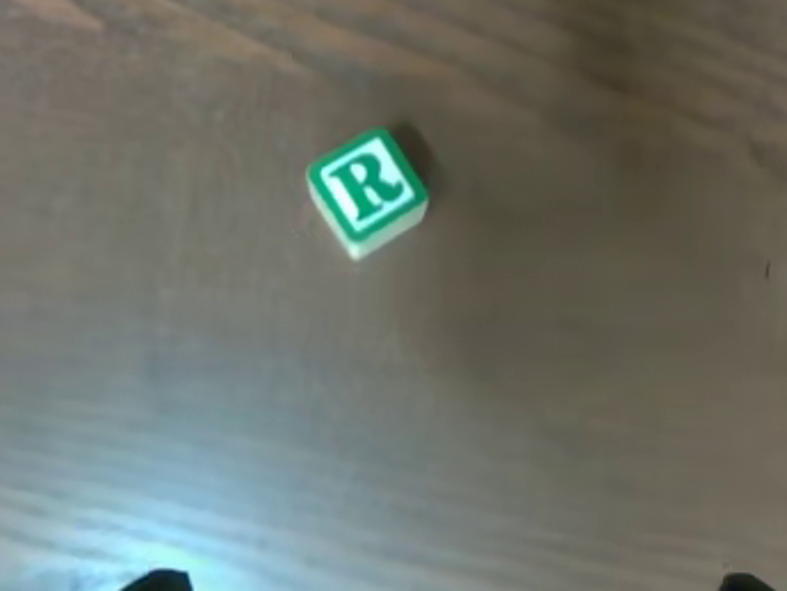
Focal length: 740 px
To grasp the block at column 366, row 188, the gripper must open about thirty-one millimetres.
From the viewpoint of this photo, the block at column 366, row 188 is two hundred thirty-five millimetres away.
